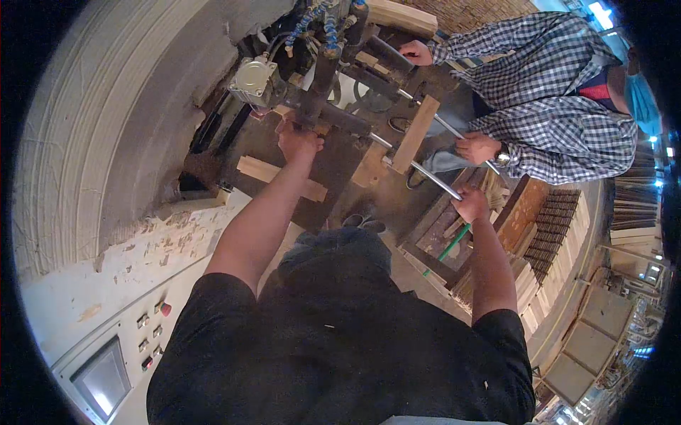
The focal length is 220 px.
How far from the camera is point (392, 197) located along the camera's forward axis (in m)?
1.41

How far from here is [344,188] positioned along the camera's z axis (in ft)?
4.53

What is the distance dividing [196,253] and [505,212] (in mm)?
1109

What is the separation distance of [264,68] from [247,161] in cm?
25.5

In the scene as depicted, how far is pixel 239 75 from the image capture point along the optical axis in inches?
12.47

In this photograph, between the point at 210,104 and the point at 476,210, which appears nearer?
the point at 476,210

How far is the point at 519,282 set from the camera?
19.53 inches

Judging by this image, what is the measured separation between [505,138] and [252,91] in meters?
0.71

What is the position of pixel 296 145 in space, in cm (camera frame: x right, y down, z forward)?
(-10.6, -15.1, 45.0)

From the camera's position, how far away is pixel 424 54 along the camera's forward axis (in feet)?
1.56

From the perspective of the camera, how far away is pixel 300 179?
0.43m

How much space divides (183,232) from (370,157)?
1.631ft

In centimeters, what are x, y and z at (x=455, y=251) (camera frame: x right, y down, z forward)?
(74.8, 24.6, 133.7)

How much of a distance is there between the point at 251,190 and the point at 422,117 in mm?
490

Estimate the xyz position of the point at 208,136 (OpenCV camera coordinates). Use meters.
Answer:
(-0.538, -0.308, 0.692)

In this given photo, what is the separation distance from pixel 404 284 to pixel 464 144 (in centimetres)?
117.6

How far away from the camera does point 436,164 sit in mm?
1225

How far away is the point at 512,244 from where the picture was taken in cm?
70.2

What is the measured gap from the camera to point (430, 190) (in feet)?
4.53
